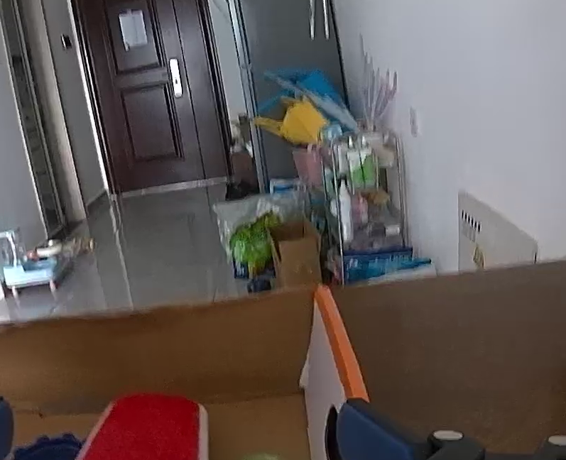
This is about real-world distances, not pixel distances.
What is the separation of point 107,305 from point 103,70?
8.889 feet

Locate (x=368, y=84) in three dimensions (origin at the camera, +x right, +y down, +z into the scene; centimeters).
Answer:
(39.2, -63.8, 225.1)

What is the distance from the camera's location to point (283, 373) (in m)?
0.314

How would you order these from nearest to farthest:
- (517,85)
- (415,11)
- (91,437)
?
(91,437), (517,85), (415,11)

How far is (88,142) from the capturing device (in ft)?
14.221

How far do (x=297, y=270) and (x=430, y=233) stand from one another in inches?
26.42

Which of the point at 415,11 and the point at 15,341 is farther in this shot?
the point at 415,11

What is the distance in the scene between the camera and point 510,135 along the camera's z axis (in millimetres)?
1027

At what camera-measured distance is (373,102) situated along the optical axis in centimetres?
221.0

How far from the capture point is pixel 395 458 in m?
0.101

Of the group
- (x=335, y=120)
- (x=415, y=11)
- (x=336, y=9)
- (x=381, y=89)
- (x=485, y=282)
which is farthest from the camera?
(x=336, y=9)

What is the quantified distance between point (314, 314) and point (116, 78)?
4552 mm

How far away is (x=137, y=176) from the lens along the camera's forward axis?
4.646 meters

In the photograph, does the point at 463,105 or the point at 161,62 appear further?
the point at 161,62

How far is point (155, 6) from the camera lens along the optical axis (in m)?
4.226

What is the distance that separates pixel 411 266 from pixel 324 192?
673mm

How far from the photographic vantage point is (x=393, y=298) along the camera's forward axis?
1.425 feet

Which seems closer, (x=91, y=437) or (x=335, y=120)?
(x=91, y=437)

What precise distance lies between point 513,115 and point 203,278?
6.331 feet

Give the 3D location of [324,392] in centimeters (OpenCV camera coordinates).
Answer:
(2.2, 8.0, 25.7)

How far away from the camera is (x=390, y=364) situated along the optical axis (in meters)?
0.342

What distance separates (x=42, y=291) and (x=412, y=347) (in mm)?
2738

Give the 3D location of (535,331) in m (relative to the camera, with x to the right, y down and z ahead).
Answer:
(0.191, 0.070, 0.358)
